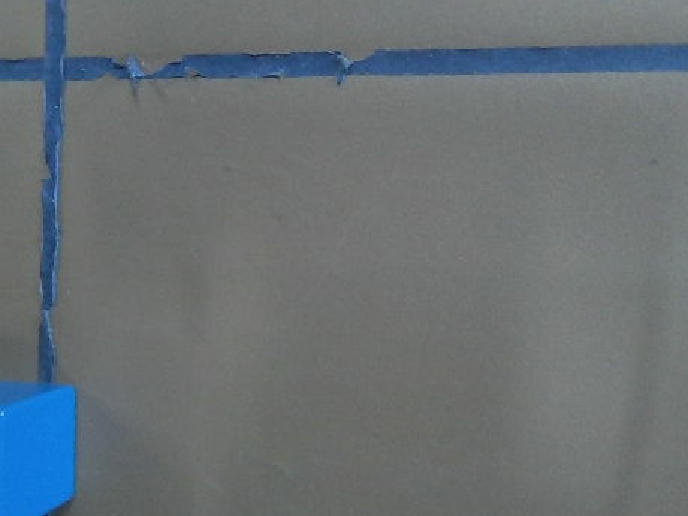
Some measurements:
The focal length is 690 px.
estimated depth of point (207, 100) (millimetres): 288
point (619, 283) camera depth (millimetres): 262
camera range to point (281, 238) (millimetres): 283
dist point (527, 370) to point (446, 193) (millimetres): 75
